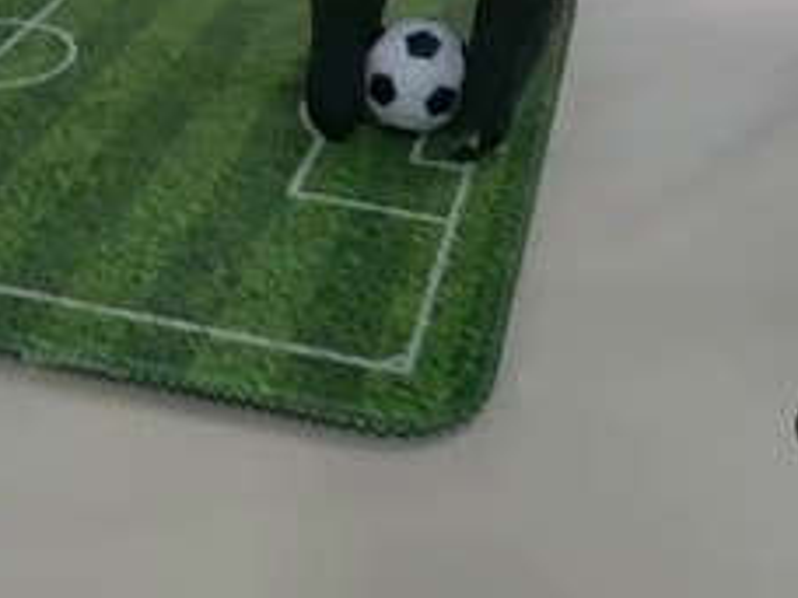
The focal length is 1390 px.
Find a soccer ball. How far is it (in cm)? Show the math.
Pixel: (418, 64)
Endpoints: (416, 22), (416, 131)
Size in pixels = 131 - 22 = 109 px
Actual size: about 2.1 cm
Distance from the camera = focal length * actual size / size in pixels = 1390 * 2.1 / 109 = 26.8 cm
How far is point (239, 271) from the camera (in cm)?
22.3
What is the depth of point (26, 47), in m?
0.295
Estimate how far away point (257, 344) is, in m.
0.206
